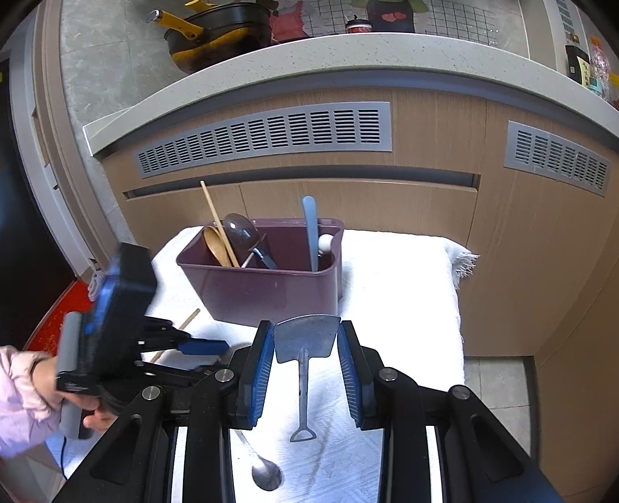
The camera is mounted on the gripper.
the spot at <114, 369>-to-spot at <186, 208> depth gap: 0.441 meters.
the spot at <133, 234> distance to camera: 0.697 meters.
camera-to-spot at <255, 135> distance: 0.398 meters.
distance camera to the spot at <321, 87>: 0.320 meters.
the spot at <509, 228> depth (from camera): 0.349 meters.
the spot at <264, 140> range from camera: 0.399 meters.
